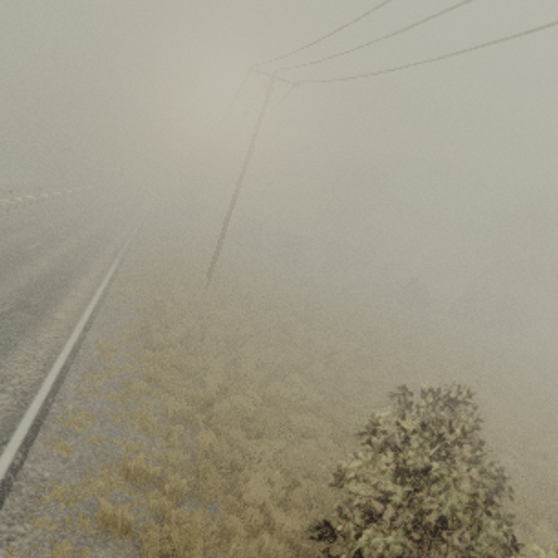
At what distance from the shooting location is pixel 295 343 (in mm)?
23955

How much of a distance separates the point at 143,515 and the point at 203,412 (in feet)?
16.5

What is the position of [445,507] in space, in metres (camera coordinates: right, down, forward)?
(2.18, 2.89, 8.28)

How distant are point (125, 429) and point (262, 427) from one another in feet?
10.8

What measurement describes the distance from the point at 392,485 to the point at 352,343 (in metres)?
19.1

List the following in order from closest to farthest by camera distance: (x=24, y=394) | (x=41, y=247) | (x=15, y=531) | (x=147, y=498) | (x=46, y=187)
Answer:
(x=15, y=531) < (x=147, y=498) < (x=24, y=394) < (x=41, y=247) < (x=46, y=187)

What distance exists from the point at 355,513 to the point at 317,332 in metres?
17.7

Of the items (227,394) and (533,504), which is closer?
(533,504)

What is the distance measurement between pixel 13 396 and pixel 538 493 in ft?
41.3

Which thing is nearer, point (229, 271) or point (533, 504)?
point (533, 504)

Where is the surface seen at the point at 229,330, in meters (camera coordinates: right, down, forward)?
(-1.81, 1.73, 22.45)

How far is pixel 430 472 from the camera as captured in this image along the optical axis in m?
8.37

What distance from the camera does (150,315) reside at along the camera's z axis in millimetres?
22352

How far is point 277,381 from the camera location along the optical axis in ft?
61.3

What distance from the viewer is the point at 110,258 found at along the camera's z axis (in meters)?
30.5

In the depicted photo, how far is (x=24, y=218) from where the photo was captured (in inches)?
1368

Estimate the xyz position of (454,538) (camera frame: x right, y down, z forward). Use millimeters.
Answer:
(2304, 3290, 8353)

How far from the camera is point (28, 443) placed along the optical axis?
10805mm

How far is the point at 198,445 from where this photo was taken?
1307 cm

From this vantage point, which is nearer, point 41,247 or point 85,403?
point 85,403

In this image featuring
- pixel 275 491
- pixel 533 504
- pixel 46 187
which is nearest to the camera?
pixel 275 491

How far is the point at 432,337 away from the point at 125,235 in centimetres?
2183
